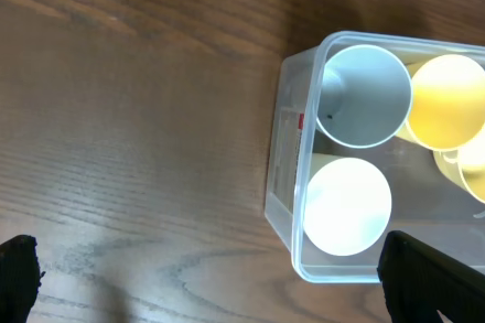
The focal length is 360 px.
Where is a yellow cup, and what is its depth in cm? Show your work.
Pixel: (453, 90)
Opposite edges: (438, 149), (455, 54)
Size in pixels = √((455 − 438)² + (149 − 54)²) = 97 px
Actual size ≈ 7.6 cm
Distance = focal length × actual size ÷ size in pixels = 360 × 7.6 ÷ 97 = 28.2 cm
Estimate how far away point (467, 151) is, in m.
0.381
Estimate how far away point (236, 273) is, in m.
0.360
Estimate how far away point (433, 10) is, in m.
0.366
